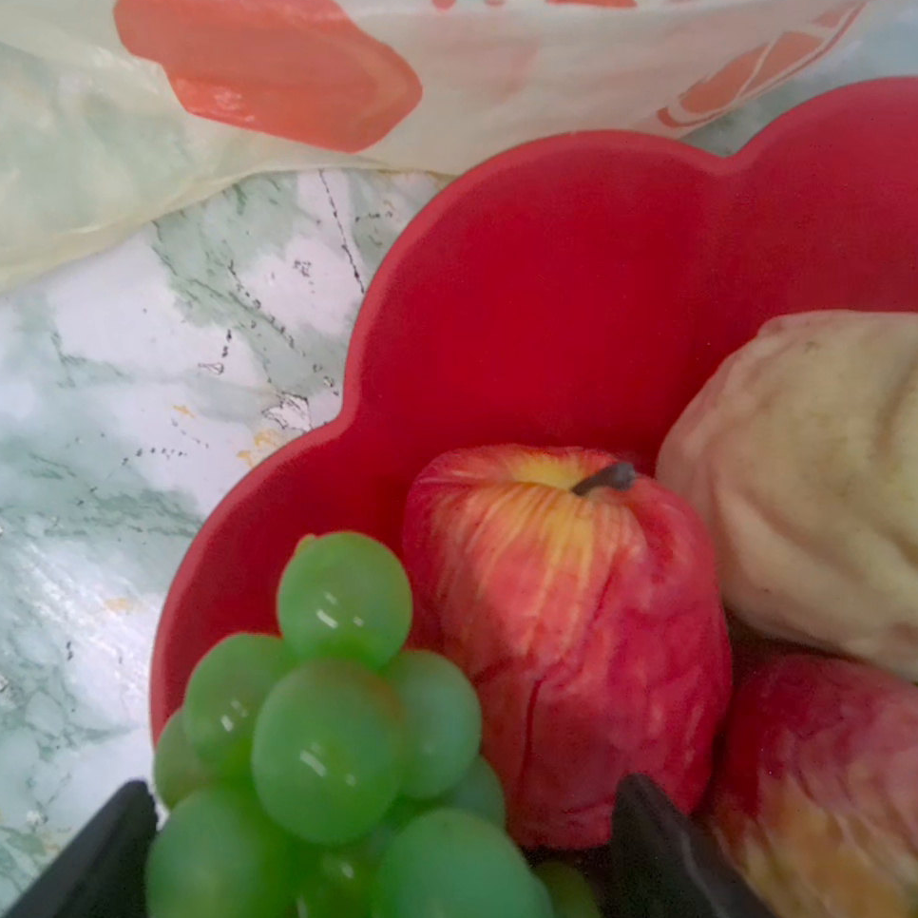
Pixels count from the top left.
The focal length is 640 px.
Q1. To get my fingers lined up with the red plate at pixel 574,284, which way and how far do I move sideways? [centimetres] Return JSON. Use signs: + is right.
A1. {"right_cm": 4.4}

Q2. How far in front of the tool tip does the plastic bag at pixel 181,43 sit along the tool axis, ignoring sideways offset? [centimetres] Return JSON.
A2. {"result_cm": 8.5}

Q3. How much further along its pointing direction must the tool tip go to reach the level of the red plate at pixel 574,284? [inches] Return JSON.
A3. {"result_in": 3.1}

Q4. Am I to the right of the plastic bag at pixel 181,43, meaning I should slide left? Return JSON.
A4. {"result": true}

